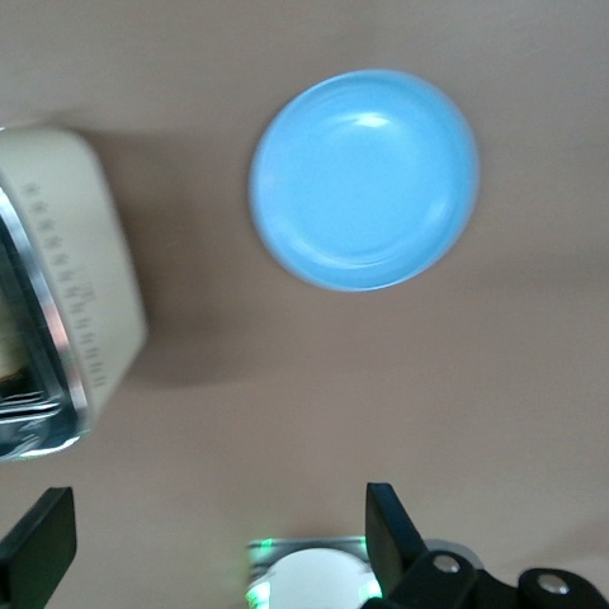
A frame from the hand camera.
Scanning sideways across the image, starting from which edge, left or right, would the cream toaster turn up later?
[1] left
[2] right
2
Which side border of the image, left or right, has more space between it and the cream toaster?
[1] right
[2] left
1
